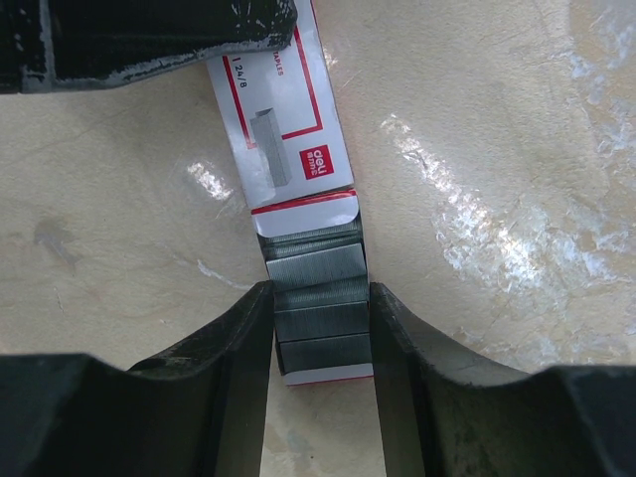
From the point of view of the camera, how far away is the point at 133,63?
0.083 m

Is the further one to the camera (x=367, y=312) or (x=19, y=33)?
(x=367, y=312)

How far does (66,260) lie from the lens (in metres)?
0.157

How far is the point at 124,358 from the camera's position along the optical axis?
164mm

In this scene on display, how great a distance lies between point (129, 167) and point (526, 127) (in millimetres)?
148

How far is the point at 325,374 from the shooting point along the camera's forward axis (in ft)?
0.494

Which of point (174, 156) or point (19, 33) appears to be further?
point (174, 156)

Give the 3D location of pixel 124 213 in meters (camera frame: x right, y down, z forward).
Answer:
(-0.079, -0.012, 0.152)

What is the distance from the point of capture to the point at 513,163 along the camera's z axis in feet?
0.465

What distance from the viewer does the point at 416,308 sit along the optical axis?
15.4 cm

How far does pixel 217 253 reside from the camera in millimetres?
153

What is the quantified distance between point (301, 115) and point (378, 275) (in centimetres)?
6.6

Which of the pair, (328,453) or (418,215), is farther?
(328,453)

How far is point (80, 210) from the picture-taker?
0.153 metres

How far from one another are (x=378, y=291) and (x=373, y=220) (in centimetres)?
3.1

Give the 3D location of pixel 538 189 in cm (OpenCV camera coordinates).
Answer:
(7.8, -2.0, 14.3)

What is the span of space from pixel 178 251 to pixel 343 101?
0.280 feet
